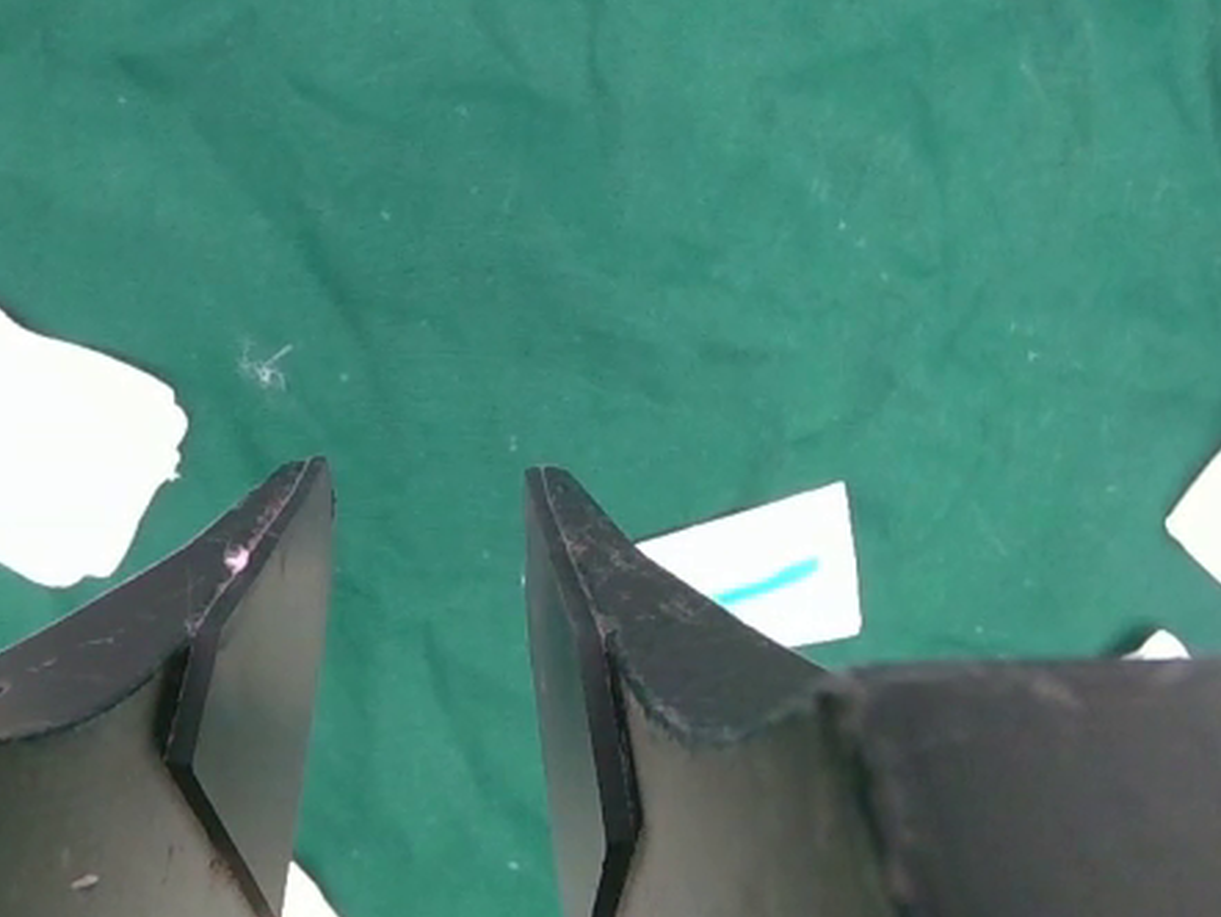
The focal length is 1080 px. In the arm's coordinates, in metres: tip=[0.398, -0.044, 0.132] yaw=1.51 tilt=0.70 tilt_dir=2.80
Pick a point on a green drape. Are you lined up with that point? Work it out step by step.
Green drape: at (542, 20)
Spot straight below the gripper: (333, 329)
Error right in the picture ≈ 0.051 m
Error up in the picture ≈ 0.071 m
Picture right, in the arm's axes = (cos(yaw), sin(yaw)) = (cos(1.51), sin(1.51)) = (0.061, 0.998)
Picture up, in the arm's axes = (-sin(yaw), cos(yaw)) = (-0.998, 0.061)
Move = error right × picture right + error up × picture up = 0.051 × (0.061, 0.998) + 0.071 × (-0.998, 0.061) = (-0.068, 0.055) m
New position = tip + move = (0.398, -0.044) + (-0.068, 0.055) = (0.330, 0.011) m
Distance to move = √((-0.068)² + 0.055²) = 0.087 m
Lined up (within 0.02 m)? 0.087 ≥ 0.02, so no
